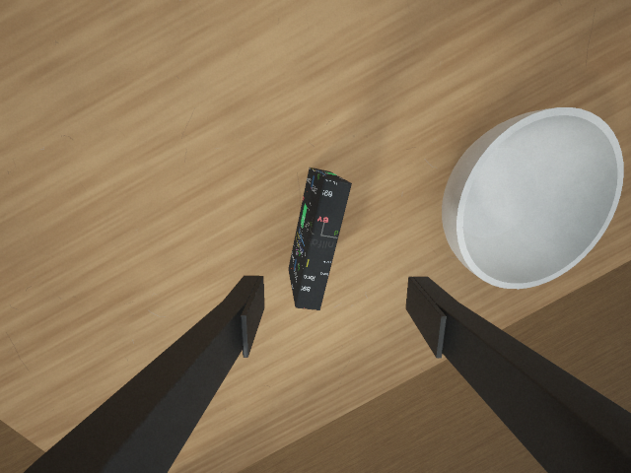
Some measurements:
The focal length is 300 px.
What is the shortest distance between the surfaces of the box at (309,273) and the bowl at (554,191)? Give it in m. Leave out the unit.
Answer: 0.067
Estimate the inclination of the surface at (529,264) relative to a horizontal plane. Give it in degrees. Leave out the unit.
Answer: 75
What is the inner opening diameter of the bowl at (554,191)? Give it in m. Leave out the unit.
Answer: 0.102
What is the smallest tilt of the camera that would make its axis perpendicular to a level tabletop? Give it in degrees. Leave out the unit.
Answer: 21
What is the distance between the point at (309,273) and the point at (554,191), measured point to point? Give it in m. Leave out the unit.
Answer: 0.191
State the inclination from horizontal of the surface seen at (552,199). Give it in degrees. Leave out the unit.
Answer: 49
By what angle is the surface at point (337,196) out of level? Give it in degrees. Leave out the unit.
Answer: 0
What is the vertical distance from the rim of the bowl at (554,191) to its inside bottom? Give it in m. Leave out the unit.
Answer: 0.039
